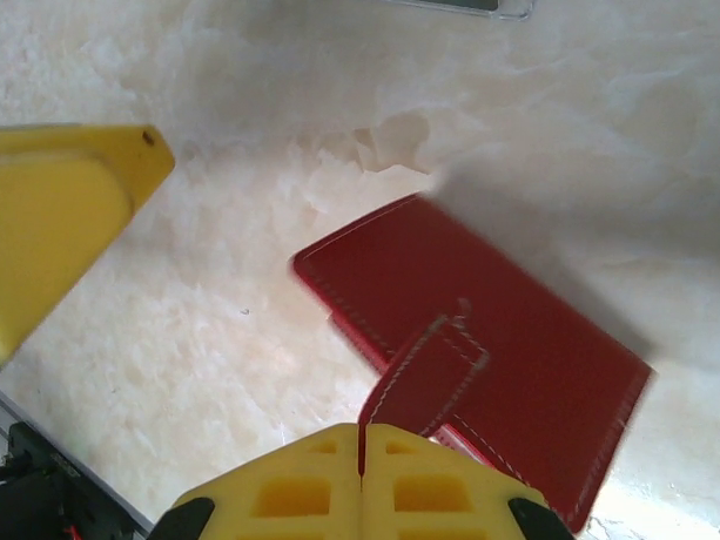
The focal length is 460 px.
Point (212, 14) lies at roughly twenty-eight centimetres from the camera.
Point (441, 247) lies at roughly sixteen centimetres from the camera.
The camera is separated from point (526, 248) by eighteen centimetres.
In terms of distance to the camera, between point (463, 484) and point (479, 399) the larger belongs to point (479, 399).
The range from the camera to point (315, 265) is fourteen centimetres.
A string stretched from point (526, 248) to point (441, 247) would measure four centimetres.
